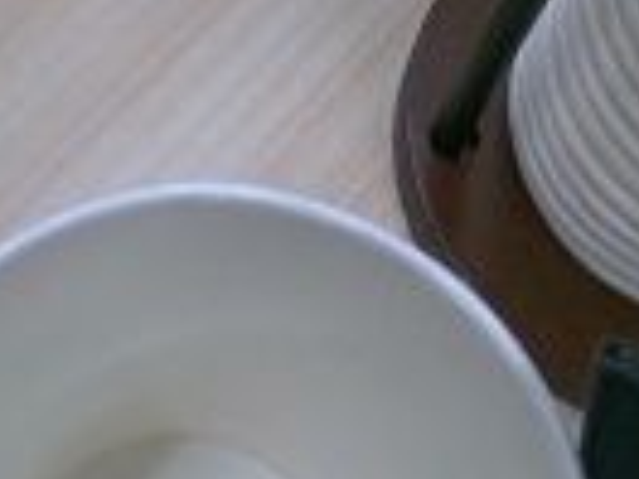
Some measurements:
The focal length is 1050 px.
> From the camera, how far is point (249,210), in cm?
9 centimeters
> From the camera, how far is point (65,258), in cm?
9 centimeters
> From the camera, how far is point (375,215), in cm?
20 centimeters
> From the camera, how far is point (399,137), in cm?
20 centimeters
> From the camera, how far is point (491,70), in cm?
17 centimeters
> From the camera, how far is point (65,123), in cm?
20 centimeters
